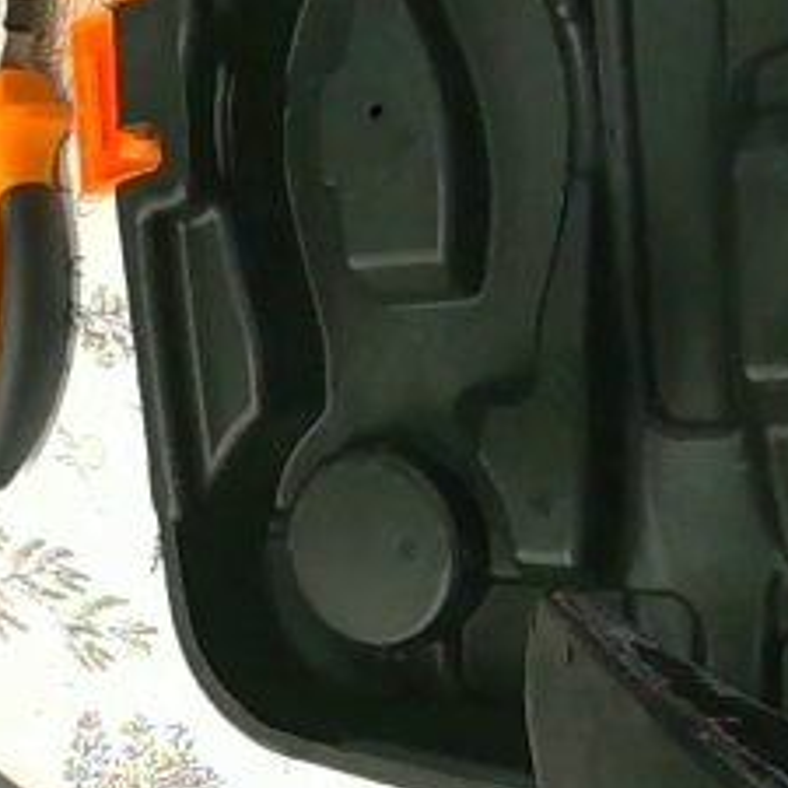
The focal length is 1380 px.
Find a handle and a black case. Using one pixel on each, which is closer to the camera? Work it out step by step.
Handle: pixel (15, 120), depth ≈ 29.3 cm
Black case: pixel (723, 54), depth ≈ 20.7 cm
Depths: 20.7 < 29.3
Closer to the camera: black case
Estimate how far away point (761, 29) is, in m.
0.203
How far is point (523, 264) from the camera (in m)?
0.228
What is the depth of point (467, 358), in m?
0.237
